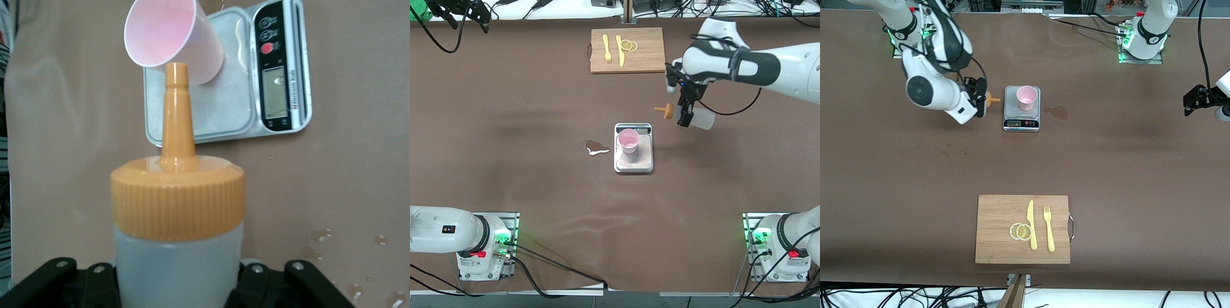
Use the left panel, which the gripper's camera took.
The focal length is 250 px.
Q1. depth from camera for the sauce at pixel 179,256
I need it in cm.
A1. The sauce at pixel 179,256 sits about 8 cm away.

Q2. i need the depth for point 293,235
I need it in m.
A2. Maybe 0.27 m.

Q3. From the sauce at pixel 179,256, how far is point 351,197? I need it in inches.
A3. Best guess: 9 in.

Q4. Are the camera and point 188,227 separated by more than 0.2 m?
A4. Nope.

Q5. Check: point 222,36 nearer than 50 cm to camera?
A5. Yep.

